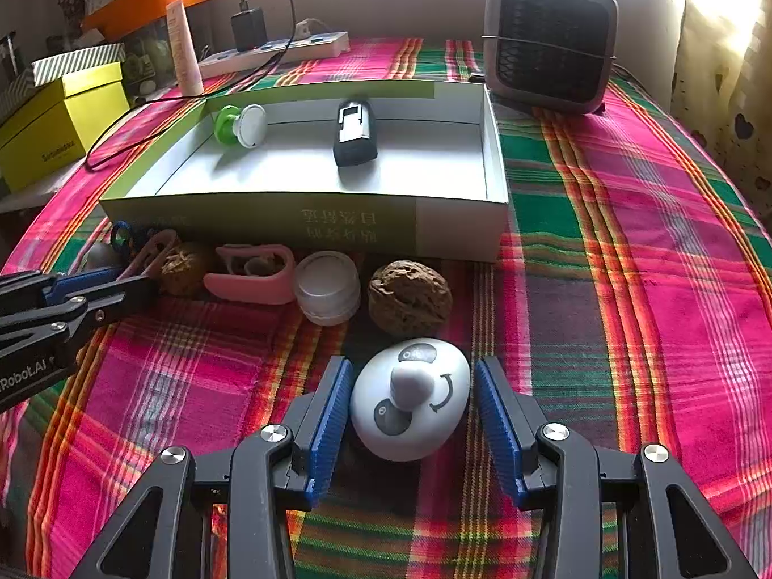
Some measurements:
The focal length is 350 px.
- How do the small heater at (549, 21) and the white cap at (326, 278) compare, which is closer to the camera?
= white cap
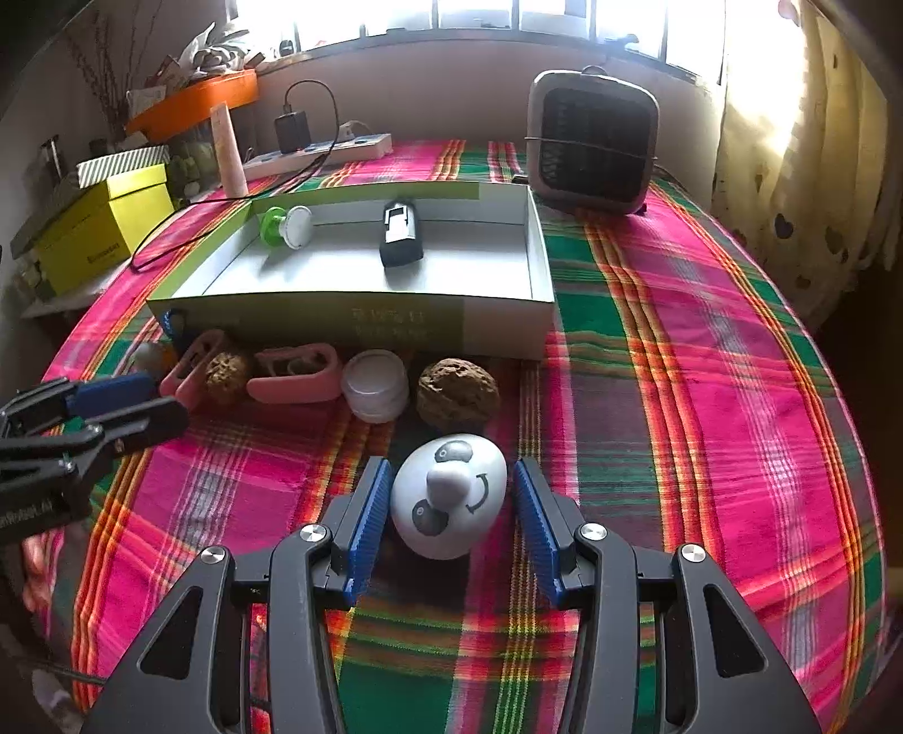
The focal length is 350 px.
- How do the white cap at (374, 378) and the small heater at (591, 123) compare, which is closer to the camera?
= white cap
